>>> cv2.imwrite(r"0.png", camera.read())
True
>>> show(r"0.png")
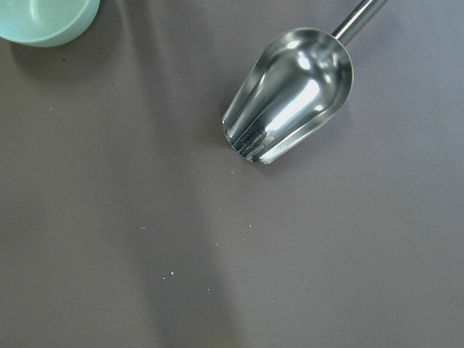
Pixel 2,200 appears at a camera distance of 39.0 cm.
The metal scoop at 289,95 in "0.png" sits 34.6 cm from the camera.
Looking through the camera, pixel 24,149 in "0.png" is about 38.9 cm away.
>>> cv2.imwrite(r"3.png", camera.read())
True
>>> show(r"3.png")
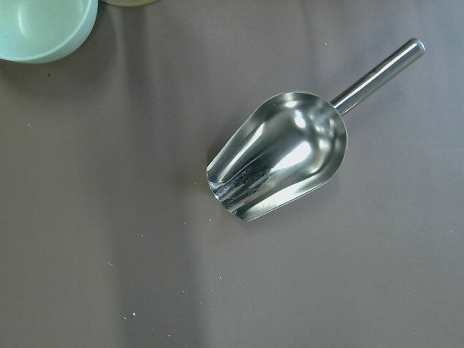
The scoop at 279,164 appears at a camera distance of 33.3 cm.
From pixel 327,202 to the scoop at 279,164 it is 7.2 cm.
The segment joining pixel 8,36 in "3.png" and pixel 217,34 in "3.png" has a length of 21.5 cm.
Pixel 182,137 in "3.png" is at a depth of 36.1 cm.
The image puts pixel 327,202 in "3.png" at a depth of 35.9 cm.
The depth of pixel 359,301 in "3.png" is 36.0 cm.
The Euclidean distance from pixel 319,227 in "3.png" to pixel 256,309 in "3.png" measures 11.2 cm.
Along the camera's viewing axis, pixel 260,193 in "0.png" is 37.3 cm out.
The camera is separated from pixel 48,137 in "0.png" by 38.8 cm.
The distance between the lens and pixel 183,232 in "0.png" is 37.7 cm.
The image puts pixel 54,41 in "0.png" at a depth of 34.5 cm.
